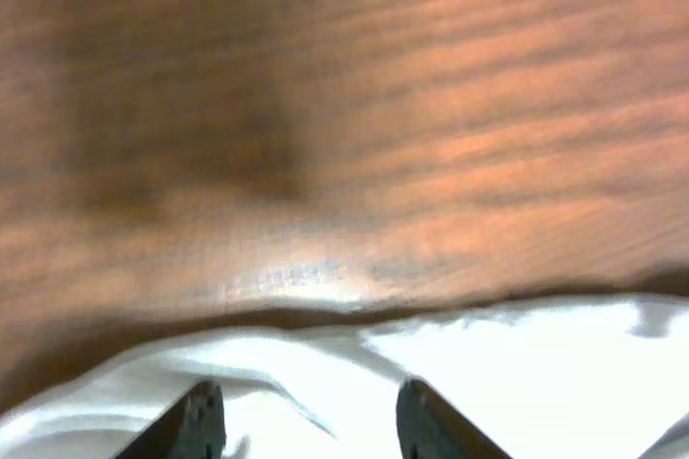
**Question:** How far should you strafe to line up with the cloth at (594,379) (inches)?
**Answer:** right by 4.4

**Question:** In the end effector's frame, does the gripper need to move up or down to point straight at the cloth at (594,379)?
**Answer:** down

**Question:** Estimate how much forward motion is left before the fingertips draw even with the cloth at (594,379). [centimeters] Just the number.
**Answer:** 6.2

